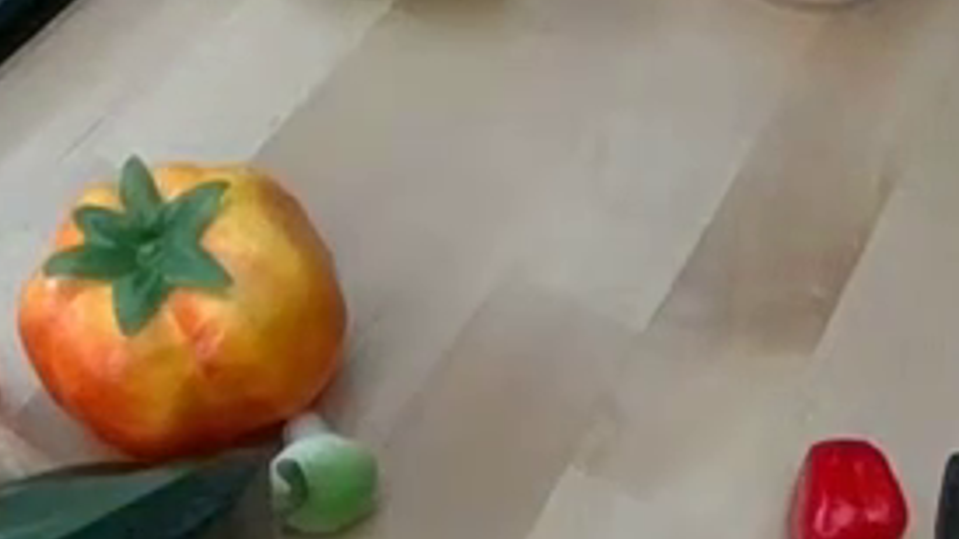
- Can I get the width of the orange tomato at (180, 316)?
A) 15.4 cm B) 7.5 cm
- B
